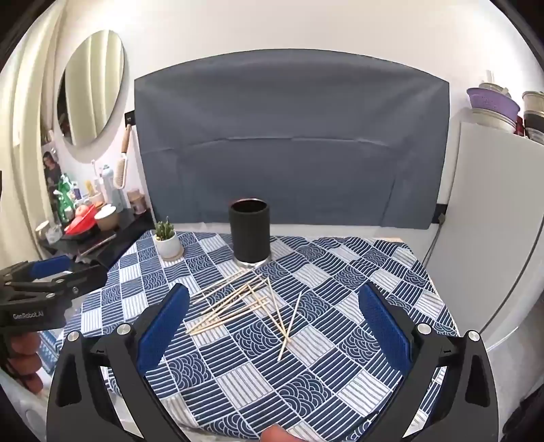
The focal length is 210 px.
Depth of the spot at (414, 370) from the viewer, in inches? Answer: Maybe 1.7 inches.
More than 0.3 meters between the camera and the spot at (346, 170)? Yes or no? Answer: yes
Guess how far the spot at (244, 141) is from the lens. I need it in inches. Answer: Approximately 24.7 inches.
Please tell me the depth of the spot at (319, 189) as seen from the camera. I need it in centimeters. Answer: That's 68.5 centimeters.
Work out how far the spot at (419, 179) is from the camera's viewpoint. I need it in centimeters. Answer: That's 61.7 centimeters.
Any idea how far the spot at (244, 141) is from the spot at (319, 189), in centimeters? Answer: I get 29.2 centimeters.
